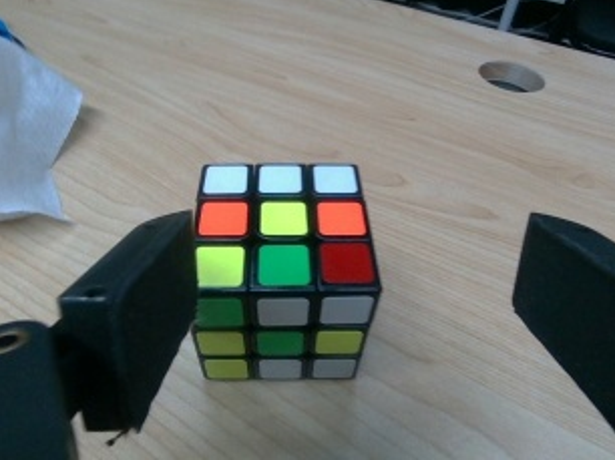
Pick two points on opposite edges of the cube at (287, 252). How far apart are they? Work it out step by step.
True span ≈ 7.6 cm
Edges: (287, 163), (287, 378)
Span in the image = 378 − 163 = 215 px
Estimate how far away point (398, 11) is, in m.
0.420
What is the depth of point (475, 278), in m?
0.196
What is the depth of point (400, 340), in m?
0.172
